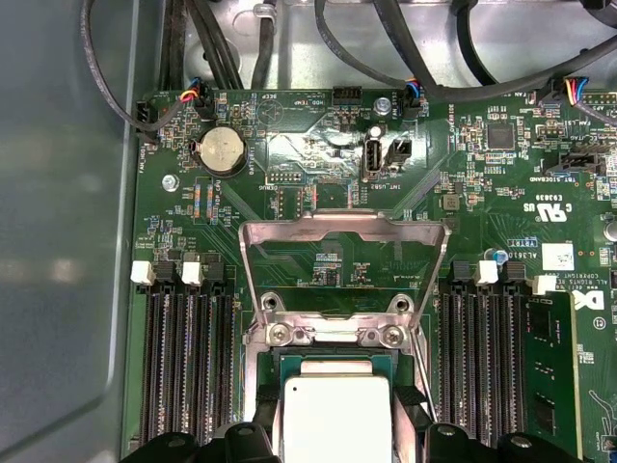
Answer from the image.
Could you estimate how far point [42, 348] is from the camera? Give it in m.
Looks like 0.119m.

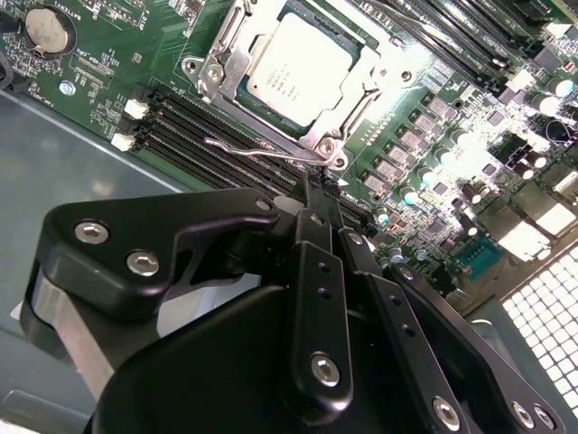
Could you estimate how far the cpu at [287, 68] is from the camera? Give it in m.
Looks like 0.173m.

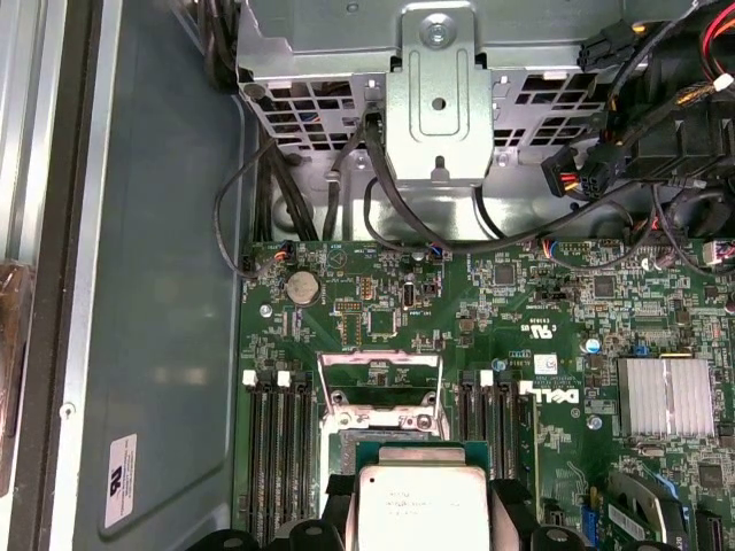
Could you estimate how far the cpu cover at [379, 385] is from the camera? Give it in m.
Looks like 0.272m.

